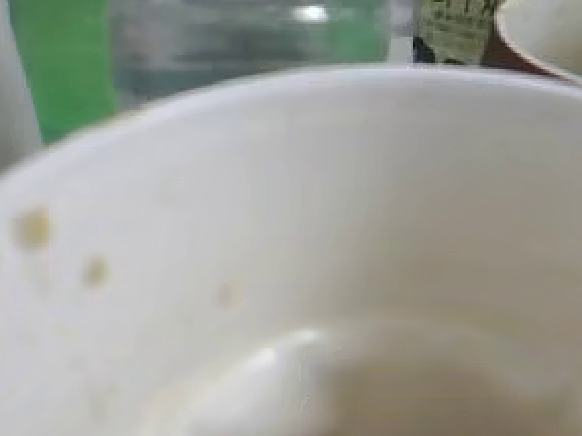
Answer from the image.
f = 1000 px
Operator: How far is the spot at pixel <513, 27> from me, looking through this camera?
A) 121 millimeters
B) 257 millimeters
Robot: B
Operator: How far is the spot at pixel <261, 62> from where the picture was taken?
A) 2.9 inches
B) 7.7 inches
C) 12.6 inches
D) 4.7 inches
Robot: B
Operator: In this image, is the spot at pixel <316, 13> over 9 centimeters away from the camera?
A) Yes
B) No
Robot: A
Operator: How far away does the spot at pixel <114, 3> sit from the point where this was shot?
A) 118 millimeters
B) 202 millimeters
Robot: B
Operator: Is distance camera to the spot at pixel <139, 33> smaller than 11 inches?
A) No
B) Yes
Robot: B
